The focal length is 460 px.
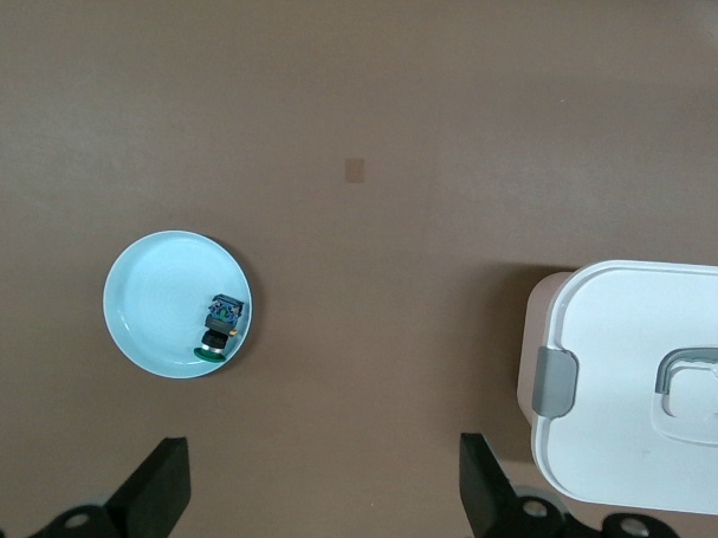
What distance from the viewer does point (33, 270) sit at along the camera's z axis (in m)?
0.58

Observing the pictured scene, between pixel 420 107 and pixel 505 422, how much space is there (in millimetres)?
414

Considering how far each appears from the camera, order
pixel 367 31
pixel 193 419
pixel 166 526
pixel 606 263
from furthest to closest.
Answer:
pixel 193 419 > pixel 367 31 > pixel 606 263 > pixel 166 526

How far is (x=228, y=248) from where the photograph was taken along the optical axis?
0.58 meters

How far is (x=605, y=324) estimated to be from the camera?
16.80 inches

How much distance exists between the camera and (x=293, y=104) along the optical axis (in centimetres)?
56.1

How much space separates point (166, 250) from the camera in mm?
574

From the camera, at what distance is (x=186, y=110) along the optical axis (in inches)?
22.14

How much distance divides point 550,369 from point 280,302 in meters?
0.32

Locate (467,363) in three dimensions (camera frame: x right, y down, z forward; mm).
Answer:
(139, 121, 585)

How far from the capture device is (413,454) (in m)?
0.60

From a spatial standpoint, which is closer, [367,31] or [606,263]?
[606,263]

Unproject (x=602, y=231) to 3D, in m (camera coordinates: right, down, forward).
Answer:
(0.303, -0.047, 0.570)

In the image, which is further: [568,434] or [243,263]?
[243,263]

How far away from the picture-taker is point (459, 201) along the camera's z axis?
1.866ft

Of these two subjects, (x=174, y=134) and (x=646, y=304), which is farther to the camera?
(x=174, y=134)

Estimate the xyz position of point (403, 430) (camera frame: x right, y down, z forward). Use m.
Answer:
(0.058, 0.210, 0.593)

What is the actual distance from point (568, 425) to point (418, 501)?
0.849ft

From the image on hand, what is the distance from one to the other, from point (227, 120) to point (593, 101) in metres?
0.45

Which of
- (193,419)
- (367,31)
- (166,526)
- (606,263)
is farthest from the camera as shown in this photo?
(193,419)

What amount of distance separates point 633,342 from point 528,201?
0.21 meters

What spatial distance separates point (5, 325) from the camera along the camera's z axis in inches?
23.10

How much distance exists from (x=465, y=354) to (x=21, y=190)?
1.966 feet
